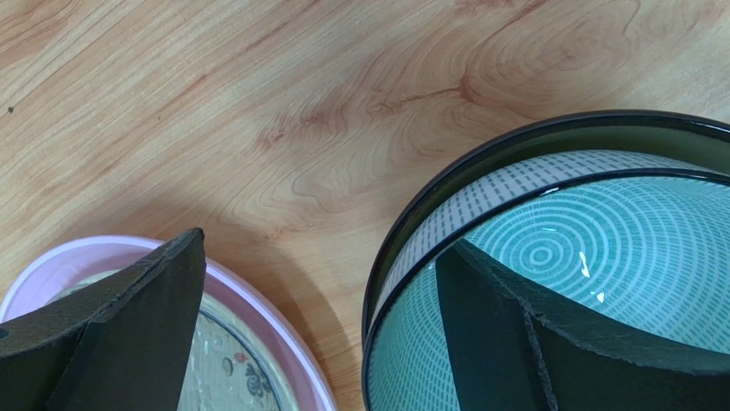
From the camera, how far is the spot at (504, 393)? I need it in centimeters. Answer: 9.6 cm
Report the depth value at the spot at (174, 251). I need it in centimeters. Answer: 11.5 cm
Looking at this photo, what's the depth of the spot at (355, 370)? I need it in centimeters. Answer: 23.1 cm
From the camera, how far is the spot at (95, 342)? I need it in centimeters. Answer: 7.4 cm
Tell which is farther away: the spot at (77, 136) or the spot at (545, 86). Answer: The spot at (77, 136)
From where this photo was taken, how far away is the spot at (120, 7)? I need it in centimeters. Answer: 21.6 cm
